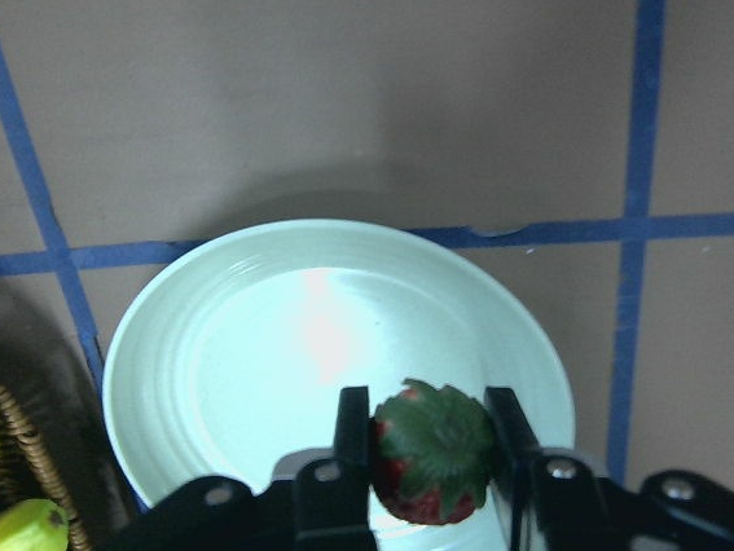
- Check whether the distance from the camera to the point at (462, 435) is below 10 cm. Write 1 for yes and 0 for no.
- 0
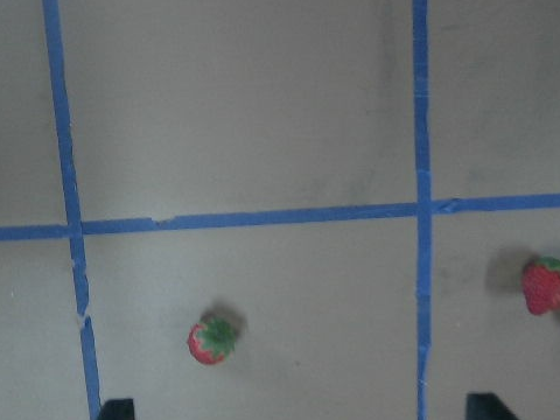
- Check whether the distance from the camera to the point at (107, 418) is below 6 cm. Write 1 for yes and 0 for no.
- 0
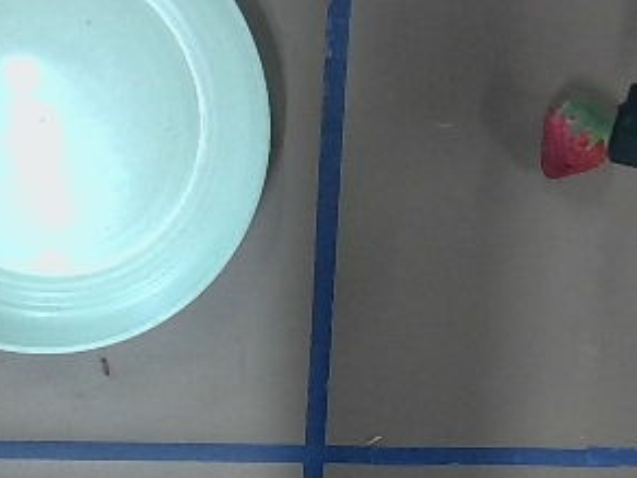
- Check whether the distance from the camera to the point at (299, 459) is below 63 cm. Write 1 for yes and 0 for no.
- 1
